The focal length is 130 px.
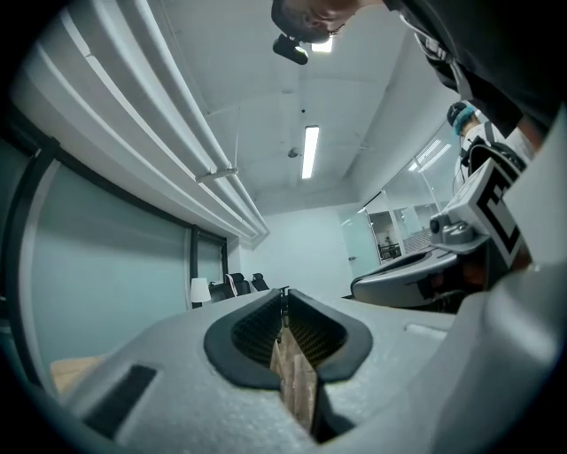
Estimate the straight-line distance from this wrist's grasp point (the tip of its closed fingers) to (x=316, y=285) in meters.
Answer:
3.404

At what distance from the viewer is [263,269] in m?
3.279

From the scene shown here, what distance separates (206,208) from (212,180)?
55.2cm

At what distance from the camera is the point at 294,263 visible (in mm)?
3275

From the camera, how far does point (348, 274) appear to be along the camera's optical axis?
10.211 feet

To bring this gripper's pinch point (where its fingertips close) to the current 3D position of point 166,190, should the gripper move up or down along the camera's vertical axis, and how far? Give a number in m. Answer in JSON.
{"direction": "up", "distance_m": 0.350}

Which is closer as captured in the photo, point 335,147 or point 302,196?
point 335,147

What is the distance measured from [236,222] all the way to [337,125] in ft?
8.829

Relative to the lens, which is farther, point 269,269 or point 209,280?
point 269,269

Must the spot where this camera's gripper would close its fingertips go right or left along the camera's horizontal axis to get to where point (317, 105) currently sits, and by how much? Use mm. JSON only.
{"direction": "right", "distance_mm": 539}

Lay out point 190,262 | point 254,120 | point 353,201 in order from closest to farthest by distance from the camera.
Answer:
point 190,262 → point 254,120 → point 353,201

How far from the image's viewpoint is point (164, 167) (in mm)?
842

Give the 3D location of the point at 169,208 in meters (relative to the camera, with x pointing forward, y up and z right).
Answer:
(1.100, 0.160, -1.155)

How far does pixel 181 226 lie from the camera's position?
1.444 metres

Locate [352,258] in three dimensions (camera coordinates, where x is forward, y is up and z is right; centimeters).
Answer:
(321.6, -87.7, 175.0)

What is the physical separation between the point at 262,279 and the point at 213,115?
3166 millimetres

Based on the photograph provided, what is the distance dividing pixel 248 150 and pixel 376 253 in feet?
13.217

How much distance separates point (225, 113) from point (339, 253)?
12.342 ft

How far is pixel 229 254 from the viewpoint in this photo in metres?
2.433

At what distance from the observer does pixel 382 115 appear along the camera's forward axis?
1867 millimetres

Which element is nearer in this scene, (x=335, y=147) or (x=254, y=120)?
(x=254, y=120)

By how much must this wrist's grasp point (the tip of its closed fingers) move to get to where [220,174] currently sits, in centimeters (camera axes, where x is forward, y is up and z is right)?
(97.0, 50.2, -58.0)

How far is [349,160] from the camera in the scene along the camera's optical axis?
10.456 feet

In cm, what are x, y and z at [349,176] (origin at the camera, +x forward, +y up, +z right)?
(389.0, 155.5, 205.9)

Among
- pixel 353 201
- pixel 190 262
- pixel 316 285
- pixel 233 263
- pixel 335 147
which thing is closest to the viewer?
pixel 190 262

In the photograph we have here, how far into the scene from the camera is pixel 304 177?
108.67 inches

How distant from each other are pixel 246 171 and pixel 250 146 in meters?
0.721
